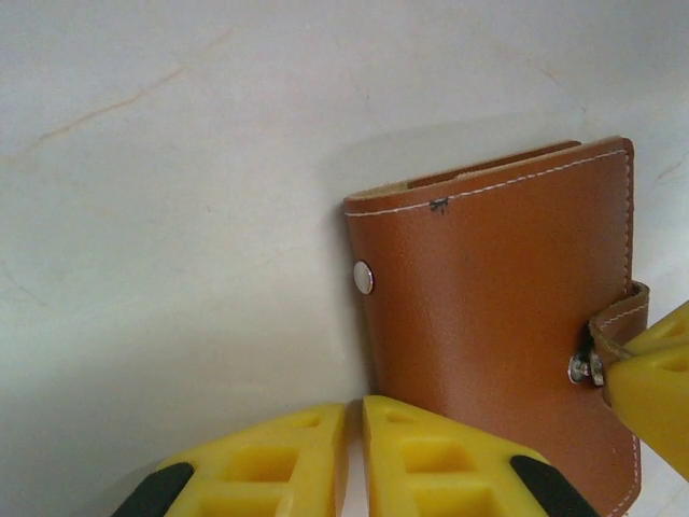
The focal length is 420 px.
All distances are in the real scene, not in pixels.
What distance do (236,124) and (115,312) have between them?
0.123ft

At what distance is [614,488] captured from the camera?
119mm

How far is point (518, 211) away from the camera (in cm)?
8.6

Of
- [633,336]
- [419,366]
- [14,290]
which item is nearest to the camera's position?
[14,290]

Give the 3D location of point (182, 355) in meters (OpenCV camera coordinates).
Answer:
(-0.029, 0.017, 0.074)

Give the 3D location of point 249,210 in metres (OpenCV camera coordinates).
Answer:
(-0.017, -0.009, 0.077)

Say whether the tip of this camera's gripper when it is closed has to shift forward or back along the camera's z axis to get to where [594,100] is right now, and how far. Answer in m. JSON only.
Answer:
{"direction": "forward", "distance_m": 0.026}

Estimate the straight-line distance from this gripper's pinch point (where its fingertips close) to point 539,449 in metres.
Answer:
0.047

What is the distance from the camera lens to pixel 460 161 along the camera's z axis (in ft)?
0.323

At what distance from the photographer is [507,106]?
4.09 inches

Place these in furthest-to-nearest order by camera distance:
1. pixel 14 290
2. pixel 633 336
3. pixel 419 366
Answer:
pixel 633 336
pixel 419 366
pixel 14 290

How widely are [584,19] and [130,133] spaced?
0.118 metres

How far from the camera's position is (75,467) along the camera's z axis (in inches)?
2.68

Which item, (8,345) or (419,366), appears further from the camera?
(419,366)

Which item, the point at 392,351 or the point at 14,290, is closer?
the point at 14,290

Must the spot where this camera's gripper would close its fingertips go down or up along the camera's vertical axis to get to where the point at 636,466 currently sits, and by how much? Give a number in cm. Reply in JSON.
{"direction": "down", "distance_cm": 2.7}

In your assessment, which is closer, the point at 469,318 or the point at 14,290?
the point at 14,290

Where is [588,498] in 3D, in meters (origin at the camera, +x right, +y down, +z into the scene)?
(0.066, 0.065, 0.114)

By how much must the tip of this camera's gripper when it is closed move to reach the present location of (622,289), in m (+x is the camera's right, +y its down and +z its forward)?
(0.070, -0.027, 0.014)

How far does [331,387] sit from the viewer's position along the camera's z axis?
0.292ft

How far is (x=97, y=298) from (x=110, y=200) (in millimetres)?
16

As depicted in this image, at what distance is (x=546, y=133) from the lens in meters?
0.111

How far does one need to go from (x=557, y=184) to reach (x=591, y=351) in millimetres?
43

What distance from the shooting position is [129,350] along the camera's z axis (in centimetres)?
7.0

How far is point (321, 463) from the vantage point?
0.063 metres
